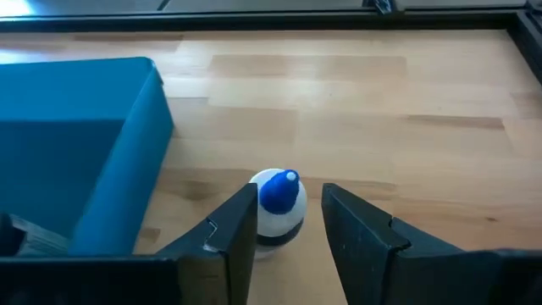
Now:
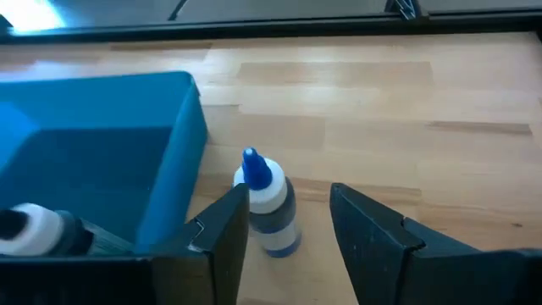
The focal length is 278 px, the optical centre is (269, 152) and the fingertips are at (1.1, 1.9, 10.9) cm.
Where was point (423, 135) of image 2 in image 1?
[397, 129]
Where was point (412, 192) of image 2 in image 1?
[386, 187]
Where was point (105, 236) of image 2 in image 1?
[41, 235]
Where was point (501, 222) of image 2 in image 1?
[476, 216]
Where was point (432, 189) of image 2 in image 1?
[406, 183]
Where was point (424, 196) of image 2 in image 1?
[399, 191]
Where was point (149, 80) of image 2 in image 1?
[106, 66]
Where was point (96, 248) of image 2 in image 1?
[28, 248]
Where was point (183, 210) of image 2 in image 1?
[140, 207]
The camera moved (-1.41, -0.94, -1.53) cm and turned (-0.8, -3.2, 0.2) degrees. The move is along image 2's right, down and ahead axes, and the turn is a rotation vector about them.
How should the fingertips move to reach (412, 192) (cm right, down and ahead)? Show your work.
In image 1: (386, 187)
Lens distortion: small
Without the rotation = (386, 187) rotated by (0.8, 3.2, -0.2) degrees = (405, 183)
Disparity in y = 183 - 192 = -9 px, too small to triangulate
Depth ≈ 22.7 cm
Right of the camera = (x - centre x) × depth / focal length = (412 - 269) × 22.7 / 278 = 11.7 cm
Down from the camera = (y - centre y) × depth / focal length = (192 - 152) × 22.7 / 278 = 3.3 cm
Offset = (right, down, depth) - fingertips = (11.7, 3.3, 22.7) - (1.1, 1.9, 10.9) = (10.6, 1.4, 11.8) cm
If I closed now, would that point be between the fingertips? no
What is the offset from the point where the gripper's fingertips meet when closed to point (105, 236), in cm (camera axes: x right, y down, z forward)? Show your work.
In image 1: (41, 235)
Lens distortion: small
Without the rotation = (41, 235) rotated by (0.8, 3.2, -0.2) degrees = (67, 228)
Disparity in x = 67 - 105 = -38 px
Pixels from centre = 67 - 269 = -202 px
Depth = (focal length × move right - pixels from centre × move ahead) / disparity = (278 × (-1.41) - (-202) × (-1.53)) / (-38) = (-391.98 - 309.06) / (-38) = -701.04 / (-38) = 18.4 cm
Right of the camera ≈ -11.0 cm
Down from the camera ≈ 5.7 cm
Offset = (right, down, depth) - fingertips = (-11.0, 5.7, 18.4) - (1.1, 1.9, 10.9) = (-12.1, 3.8, 7.5) cm
If I closed now, would that point be between the fingertips? no
